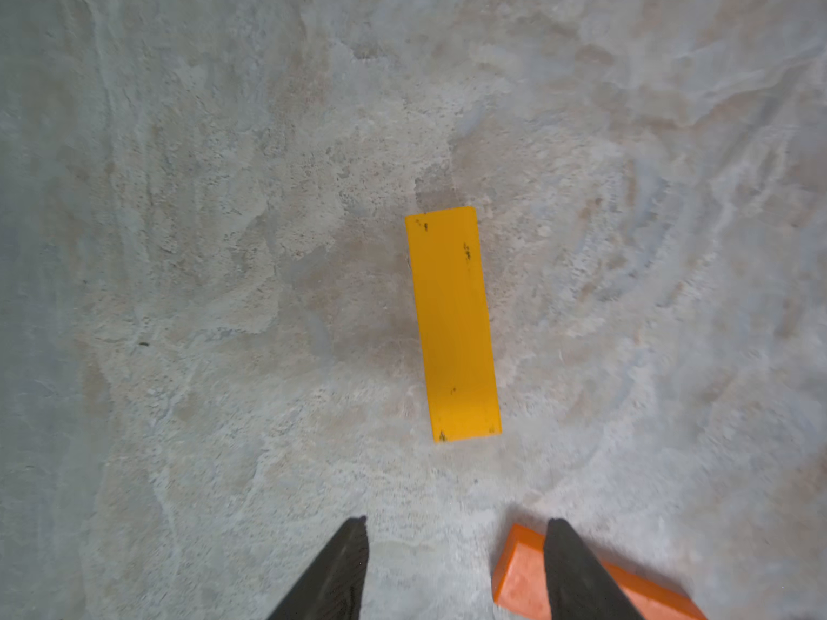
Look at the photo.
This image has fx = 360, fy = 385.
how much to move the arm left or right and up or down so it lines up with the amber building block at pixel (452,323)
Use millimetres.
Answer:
left: 2 mm / up: 22 mm
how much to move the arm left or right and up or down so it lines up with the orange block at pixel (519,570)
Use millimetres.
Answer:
right: 27 mm / down: 67 mm
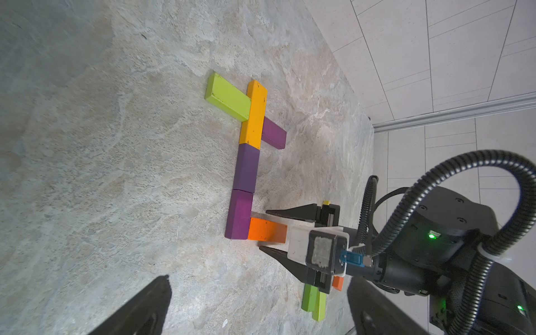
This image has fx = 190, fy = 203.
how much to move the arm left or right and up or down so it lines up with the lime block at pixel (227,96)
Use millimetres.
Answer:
left: 41 mm / up: 66 mm
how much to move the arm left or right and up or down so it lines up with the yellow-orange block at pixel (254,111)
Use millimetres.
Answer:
left: 9 mm / up: 45 mm
